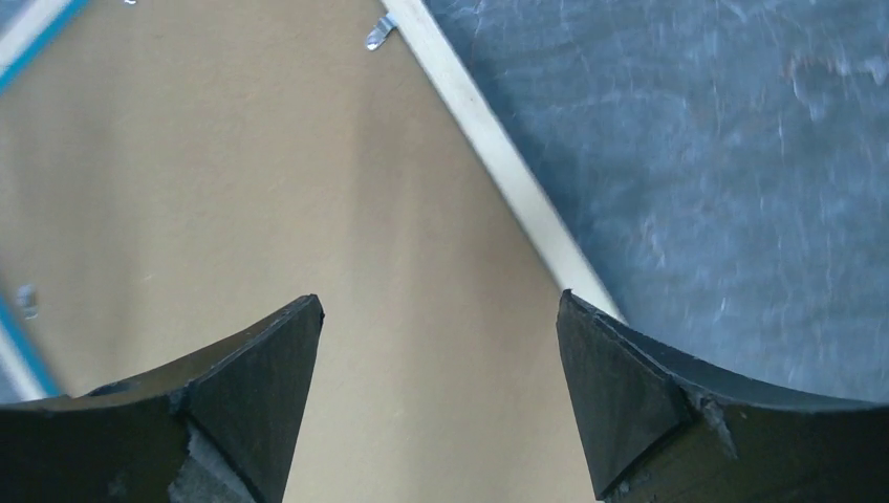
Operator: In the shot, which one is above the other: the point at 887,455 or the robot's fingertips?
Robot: the robot's fingertips
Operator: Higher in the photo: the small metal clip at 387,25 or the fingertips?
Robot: the small metal clip at 387,25
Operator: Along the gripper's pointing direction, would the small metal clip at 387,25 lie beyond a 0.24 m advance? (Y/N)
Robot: N
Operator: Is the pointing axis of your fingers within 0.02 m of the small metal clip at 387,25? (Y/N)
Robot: N
